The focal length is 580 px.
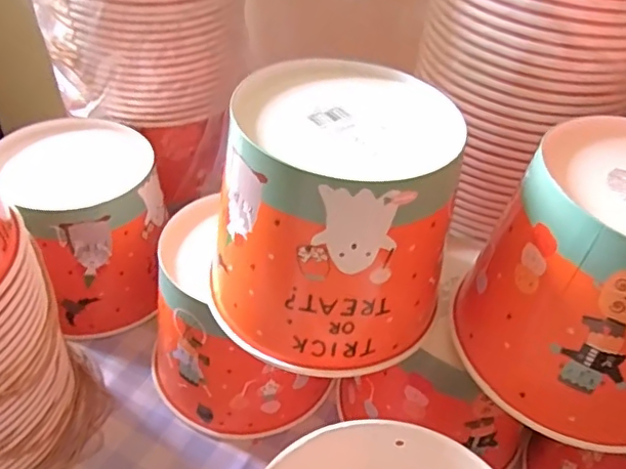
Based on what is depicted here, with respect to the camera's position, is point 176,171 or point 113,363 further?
point 176,171

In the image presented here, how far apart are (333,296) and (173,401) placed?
22.4cm

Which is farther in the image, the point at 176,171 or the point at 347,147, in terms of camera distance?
the point at 176,171

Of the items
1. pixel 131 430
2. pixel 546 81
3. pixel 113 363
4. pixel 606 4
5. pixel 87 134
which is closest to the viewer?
pixel 606 4

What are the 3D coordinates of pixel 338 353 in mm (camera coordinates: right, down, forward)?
(16, 71, 343)

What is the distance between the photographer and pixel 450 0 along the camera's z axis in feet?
1.265

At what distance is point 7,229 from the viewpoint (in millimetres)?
357

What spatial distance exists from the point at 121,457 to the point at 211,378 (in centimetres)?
9.9

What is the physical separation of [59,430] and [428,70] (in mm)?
392

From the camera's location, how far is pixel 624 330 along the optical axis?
0.282 meters

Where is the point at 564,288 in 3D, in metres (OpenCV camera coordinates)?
(0.129, 0.028, 0.291)

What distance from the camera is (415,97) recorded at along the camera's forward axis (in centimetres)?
35.5

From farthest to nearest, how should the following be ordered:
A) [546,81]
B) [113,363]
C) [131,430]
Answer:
[113,363], [131,430], [546,81]

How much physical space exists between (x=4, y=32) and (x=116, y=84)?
34.03 inches

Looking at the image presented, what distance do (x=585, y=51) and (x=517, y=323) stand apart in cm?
17.5

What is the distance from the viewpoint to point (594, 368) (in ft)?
0.978

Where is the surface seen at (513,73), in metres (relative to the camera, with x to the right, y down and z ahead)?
(0.131, -0.105, 0.370)

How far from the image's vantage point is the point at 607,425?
0.318 m

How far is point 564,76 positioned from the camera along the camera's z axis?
36.5cm

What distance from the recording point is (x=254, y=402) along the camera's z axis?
444 millimetres

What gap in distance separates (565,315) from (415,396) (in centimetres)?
13.6

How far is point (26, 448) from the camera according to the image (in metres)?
0.420

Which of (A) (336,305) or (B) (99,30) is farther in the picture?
(B) (99,30)
